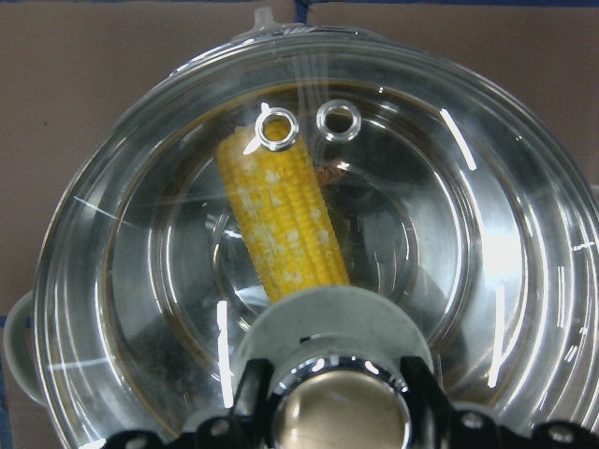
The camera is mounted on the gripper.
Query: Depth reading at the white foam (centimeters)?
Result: I can't see the white foam here.
Query: If I'm looking through this camera, how far away is the corn (centimeters)?
Result: The depth is 22.8 cm.
